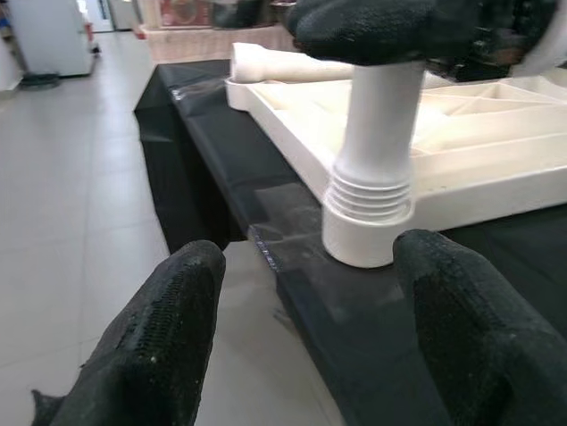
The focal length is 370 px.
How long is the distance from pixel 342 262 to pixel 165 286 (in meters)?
0.18

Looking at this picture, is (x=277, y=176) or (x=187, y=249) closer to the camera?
(x=187, y=249)

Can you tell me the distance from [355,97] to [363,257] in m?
0.10

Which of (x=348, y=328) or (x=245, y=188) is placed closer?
(x=348, y=328)

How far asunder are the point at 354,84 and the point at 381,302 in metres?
0.13

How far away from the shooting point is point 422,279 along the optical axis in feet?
0.26

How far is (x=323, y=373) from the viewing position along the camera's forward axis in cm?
18.4

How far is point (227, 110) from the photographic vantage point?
47.0 cm

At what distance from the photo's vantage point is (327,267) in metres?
0.24

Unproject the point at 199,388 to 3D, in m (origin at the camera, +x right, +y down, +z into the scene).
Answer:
(-0.018, 0.038, 0.077)

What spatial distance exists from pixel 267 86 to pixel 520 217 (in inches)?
11.60

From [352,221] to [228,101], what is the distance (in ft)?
1.12

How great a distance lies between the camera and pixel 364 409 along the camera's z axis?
16.5 cm

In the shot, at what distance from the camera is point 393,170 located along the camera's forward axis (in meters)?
0.20

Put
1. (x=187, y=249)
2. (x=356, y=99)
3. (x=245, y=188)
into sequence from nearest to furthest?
1. (x=187, y=249)
2. (x=356, y=99)
3. (x=245, y=188)

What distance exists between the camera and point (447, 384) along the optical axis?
0.07 metres

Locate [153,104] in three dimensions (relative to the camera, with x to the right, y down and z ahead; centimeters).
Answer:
(-26.8, -22.2, 74.1)

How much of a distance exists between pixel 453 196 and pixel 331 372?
0.450ft

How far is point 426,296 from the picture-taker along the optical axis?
0.259 ft

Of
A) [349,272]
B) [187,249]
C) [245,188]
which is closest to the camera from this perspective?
[187,249]

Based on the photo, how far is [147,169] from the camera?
81.1cm

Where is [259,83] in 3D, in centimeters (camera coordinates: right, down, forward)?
(-2.9, -15.5, 43.3)

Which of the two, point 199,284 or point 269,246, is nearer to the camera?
point 199,284
